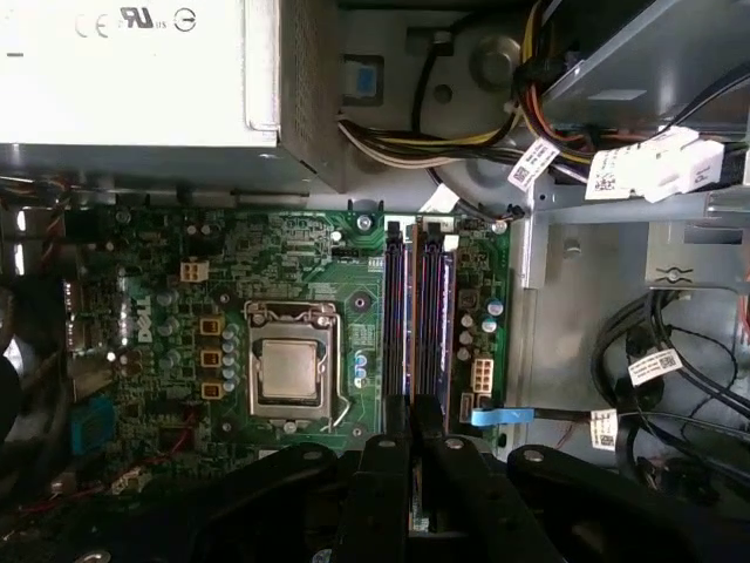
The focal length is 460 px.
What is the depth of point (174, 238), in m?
0.253
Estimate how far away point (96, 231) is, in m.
0.247
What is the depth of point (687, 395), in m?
0.271
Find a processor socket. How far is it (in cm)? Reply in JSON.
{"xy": [295, 337], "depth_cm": 25.4}
